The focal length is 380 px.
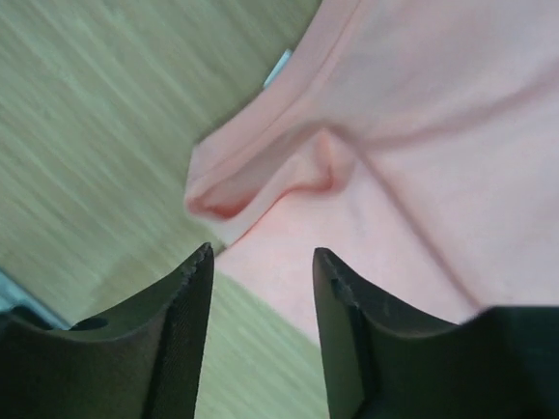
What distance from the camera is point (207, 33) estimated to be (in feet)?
0.75

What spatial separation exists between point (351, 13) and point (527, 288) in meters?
0.23

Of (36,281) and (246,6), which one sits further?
(36,281)

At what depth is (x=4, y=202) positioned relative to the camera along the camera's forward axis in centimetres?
28.3

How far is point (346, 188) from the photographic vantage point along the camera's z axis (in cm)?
25.9

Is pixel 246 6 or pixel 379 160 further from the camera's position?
pixel 379 160

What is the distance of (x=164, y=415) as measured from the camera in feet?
0.24

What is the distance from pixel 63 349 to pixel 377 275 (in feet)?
0.87

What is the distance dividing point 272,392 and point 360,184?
0.687 ft

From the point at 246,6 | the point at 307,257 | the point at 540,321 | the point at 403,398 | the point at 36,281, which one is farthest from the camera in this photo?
the point at 36,281

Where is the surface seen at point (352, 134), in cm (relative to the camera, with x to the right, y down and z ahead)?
(4.7, -4.8, 24.6)

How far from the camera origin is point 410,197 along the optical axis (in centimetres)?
25.9

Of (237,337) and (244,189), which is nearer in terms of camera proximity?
(244,189)

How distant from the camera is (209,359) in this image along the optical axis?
1.086ft

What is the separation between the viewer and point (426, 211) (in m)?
0.26

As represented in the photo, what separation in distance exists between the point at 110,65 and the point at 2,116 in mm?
90

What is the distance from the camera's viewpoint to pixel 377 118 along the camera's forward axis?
241 mm

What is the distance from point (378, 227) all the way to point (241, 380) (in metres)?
0.19

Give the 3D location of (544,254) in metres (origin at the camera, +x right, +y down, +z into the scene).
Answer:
(0.188, 0.032, 0.269)

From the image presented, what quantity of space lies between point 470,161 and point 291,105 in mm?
122

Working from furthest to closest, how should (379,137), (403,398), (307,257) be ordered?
(307,257), (379,137), (403,398)

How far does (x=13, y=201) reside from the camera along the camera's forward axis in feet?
0.93

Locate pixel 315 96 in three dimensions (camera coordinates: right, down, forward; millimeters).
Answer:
(22, -71, 238)
